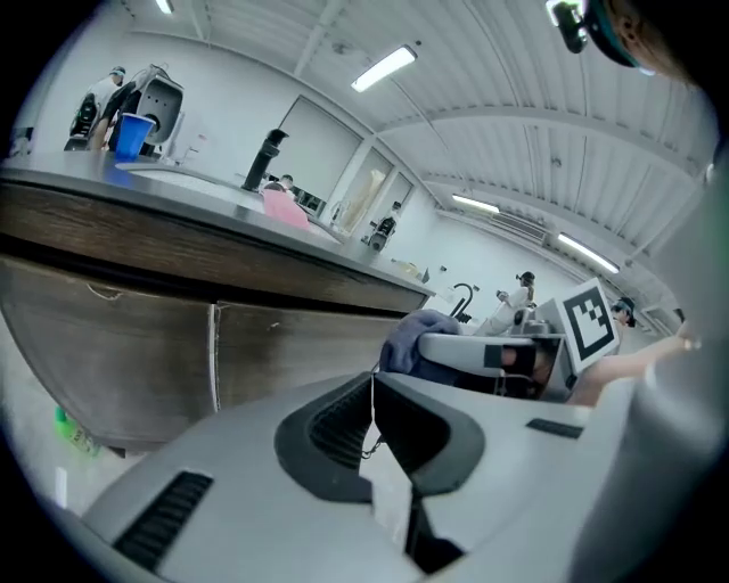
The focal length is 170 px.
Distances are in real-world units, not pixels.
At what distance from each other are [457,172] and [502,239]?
6.365 feet

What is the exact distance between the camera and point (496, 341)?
0.12 meters

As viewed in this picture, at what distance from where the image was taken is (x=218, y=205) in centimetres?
12.5

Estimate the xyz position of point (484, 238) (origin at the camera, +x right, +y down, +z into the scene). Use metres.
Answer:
(2.996, -1.349, 3.832)

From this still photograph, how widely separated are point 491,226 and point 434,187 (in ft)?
5.88

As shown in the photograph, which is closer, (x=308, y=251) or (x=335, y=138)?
(x=308, y=251)

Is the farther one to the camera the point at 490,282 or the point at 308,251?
the point at 490,282

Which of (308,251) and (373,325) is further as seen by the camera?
(373,325)

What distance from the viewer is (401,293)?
319 mm

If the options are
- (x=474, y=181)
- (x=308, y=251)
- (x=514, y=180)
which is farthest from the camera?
(x=474, y=181)

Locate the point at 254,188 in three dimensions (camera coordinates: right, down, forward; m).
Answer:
(-0.315, -0.288, 0.391)

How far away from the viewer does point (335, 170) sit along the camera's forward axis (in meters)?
3.13

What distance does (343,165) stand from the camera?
3.15 metres

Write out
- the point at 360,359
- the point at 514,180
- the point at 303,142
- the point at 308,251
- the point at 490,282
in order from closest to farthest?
the point at 308,251 → the point at 360,359 → the point at 514,180 → the point at 303,142 → the point at 490,282

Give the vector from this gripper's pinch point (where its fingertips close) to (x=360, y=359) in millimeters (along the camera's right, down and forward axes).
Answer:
(-24, 105, 274)

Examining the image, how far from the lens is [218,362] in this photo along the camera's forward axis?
0.18 metres

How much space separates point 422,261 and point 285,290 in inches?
212.02

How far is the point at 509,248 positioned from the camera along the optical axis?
10.968ft

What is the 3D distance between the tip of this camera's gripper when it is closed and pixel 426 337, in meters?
0.07

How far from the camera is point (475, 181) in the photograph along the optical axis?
287.2 centimetres

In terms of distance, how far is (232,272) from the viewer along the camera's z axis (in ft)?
0.47

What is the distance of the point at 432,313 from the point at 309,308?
0.16m

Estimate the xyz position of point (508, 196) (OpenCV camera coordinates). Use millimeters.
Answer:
(2561, -1726, 2385)

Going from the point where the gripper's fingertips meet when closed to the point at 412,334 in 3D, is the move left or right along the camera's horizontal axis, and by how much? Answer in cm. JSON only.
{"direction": "right", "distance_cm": 3.8}

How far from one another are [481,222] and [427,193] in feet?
5.48

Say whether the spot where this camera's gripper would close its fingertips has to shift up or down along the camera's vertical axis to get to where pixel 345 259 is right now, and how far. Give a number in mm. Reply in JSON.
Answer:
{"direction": "up", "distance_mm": 93}

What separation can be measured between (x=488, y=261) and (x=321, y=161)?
4361mm
